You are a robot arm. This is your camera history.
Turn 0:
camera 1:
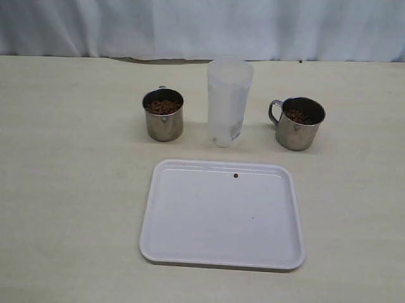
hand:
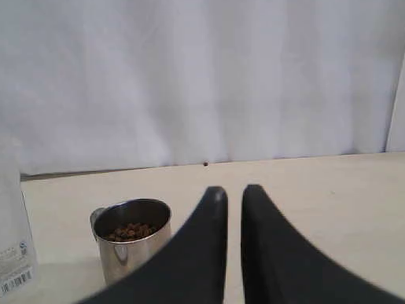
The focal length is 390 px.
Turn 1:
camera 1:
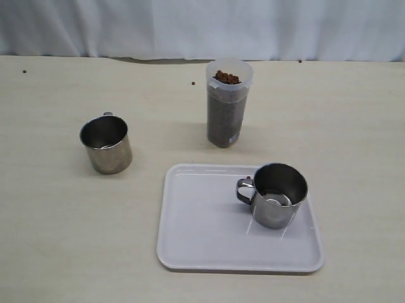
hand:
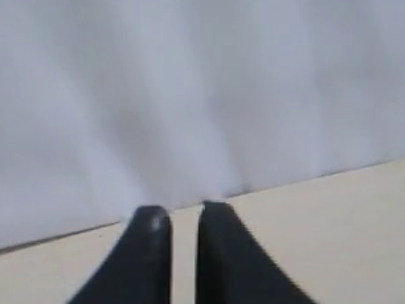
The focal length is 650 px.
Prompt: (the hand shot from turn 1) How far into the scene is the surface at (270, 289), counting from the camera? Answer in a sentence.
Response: I'd say 8.7 centimeters.

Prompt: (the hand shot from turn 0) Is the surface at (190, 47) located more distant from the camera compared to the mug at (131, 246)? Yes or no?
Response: Yes.

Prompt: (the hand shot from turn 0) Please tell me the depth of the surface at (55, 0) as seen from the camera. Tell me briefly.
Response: 61.1 centimeters.

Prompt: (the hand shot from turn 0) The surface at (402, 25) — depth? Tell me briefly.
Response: About 64.9 centimeters from the camera.

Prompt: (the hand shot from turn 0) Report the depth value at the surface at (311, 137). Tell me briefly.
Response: Roughly 72.5 centimeters.

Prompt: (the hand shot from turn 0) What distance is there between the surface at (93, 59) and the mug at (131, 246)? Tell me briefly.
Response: Looks like 37.3 centimeters.

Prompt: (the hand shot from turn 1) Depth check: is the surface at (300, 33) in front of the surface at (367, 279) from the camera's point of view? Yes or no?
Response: No.

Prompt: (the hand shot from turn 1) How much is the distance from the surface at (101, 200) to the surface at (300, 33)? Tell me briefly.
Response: Roughly 28.5 centimeters.

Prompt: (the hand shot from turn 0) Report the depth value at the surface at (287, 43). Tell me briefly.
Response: About 65.0 centimeters.

